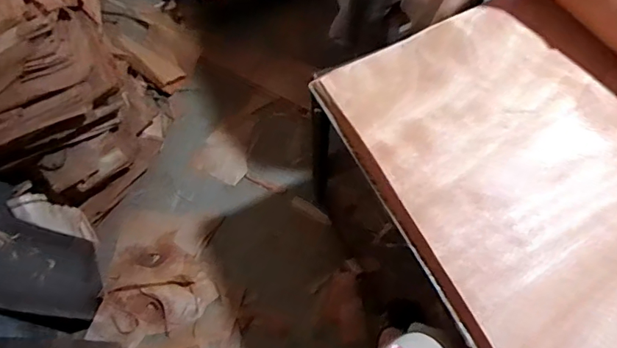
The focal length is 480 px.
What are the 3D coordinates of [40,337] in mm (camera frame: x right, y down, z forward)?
(-525, 321, 947)

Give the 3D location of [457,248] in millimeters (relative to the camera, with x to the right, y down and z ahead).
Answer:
(194, 97, 619)

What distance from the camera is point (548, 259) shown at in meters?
0.609

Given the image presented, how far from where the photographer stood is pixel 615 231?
61.3 cm

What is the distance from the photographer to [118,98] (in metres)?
1.118

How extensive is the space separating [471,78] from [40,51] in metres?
0.807

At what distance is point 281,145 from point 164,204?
410mm

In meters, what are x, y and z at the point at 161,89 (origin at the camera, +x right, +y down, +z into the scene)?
(-0.436, -0.250, 1.441)

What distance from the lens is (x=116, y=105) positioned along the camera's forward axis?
1129 mm

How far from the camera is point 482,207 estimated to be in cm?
64.2

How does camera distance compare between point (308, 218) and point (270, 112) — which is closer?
point (308, 218)

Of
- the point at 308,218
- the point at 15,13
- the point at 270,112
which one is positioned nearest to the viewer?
the point at 15,13

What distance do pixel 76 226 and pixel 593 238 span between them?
113.8 cm

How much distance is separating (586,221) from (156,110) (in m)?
1.131

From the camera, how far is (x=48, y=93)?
0.996m

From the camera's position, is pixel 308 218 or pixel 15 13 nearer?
pixel 15 13

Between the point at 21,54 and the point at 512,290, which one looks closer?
the point at 512,290

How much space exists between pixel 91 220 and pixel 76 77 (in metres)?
0.405

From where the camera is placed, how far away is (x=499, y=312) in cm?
58.6

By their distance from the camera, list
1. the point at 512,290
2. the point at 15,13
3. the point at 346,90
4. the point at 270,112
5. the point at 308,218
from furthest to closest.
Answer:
the point at 270,112, the point at 308,218, the point at 15,13, the point at 346,90, the point at 512,290

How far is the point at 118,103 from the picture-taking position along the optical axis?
3.701 ft

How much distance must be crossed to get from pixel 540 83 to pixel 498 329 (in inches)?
14.84

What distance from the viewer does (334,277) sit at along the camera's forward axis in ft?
3.832
